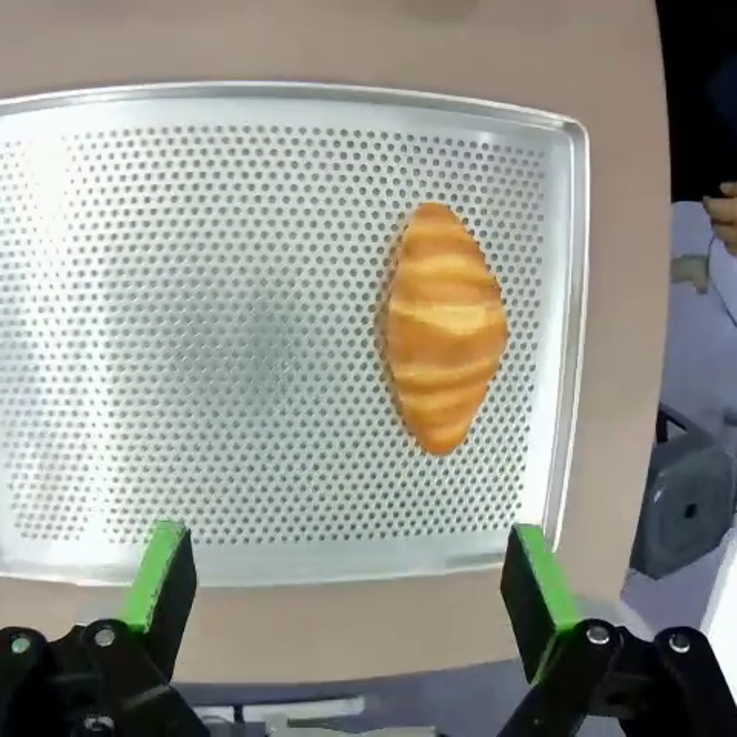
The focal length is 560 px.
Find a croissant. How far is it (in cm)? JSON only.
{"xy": [441, 327], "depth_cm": 28.9}
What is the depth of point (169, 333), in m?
0.318
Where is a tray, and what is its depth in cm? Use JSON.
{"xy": [165, 307], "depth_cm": 31.4}
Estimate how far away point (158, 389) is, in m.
0.321
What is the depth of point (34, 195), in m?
0.288
